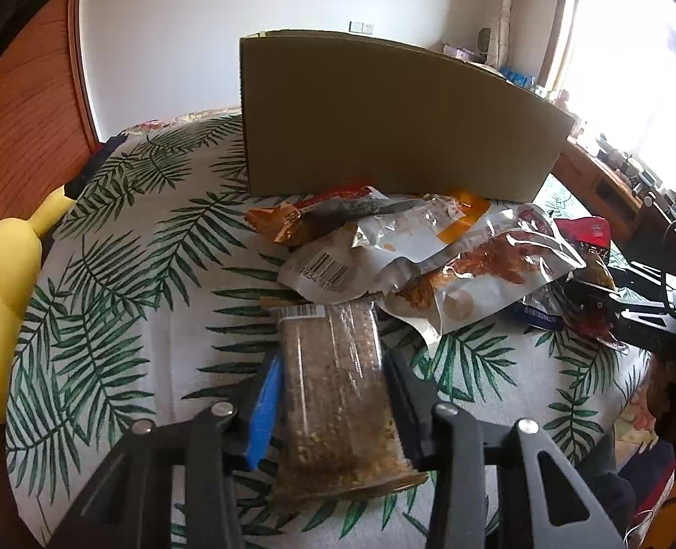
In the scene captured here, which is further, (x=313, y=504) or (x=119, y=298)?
(x=119, y=298)

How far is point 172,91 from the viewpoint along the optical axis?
1.368m

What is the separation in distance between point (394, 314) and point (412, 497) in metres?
0.090

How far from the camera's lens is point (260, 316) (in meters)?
0.142

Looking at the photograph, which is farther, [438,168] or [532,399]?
[438,168]

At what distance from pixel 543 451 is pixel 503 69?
2.232 meters

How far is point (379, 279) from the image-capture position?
0.141 meters

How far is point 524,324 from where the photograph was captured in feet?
0.520

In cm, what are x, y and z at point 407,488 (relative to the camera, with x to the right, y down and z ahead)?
(2.7, 8.3, 8.4)

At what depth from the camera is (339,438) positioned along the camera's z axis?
0.091 meters

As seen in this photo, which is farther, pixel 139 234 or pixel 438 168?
pixel 438 168

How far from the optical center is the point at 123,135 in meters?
0.767

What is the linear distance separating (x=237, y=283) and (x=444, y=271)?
0.116 m

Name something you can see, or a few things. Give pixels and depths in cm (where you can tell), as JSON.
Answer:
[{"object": "clear grain-bar packet", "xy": [338, 400]}, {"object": "cardboard box", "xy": [384, 121], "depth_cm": 17.1}, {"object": "yellow plush toy", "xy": [0, 290]}, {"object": "leaf-print cloth", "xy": [123, 272], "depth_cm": 14.6}]

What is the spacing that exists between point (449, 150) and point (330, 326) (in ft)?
0.565

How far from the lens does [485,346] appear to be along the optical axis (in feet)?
0.477

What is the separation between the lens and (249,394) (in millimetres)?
82

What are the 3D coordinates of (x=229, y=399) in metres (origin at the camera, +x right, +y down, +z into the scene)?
(-0.035, 0.040, 0.079)
